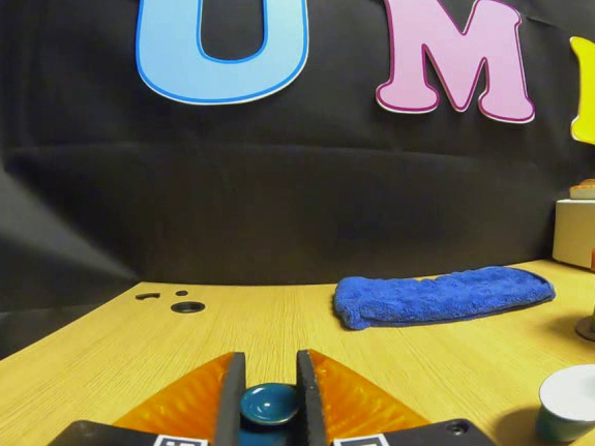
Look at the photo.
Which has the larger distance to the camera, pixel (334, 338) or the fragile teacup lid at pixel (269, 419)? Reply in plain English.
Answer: Of pixel (334, 338) and the fragile teacup lid at pixel (269, 419), the one farther from the camera is pixel (334, 338).
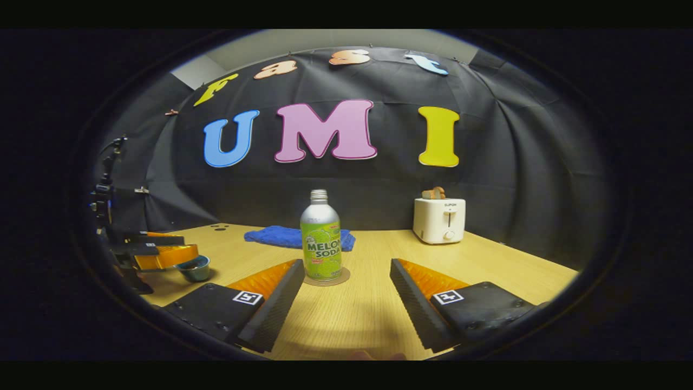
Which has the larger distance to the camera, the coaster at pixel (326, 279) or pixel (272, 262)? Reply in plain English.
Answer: Of the coaster at pixel (326, 279) and pixel (272, 262), the one farther from the camera is pixel (272, 262).
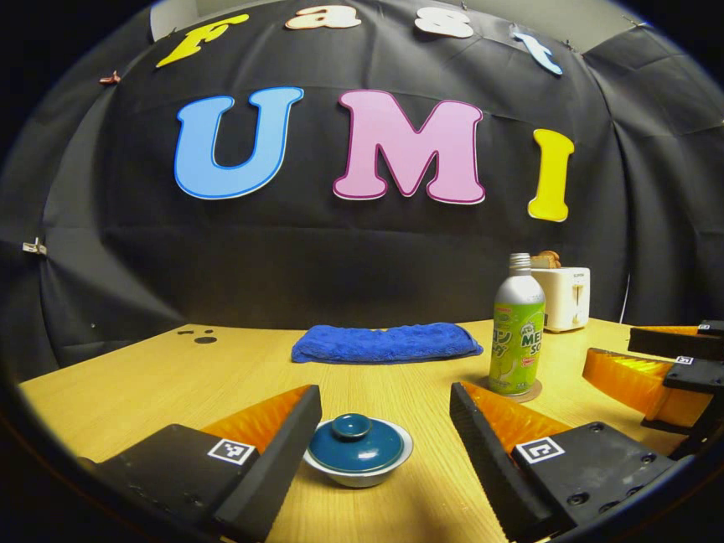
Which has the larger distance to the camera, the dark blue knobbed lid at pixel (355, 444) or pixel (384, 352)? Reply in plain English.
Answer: Of the dark blue knobbed lid at pixel (355, 444) and pixel (384, 352), the one farther from the camera is pixel (384, 352).
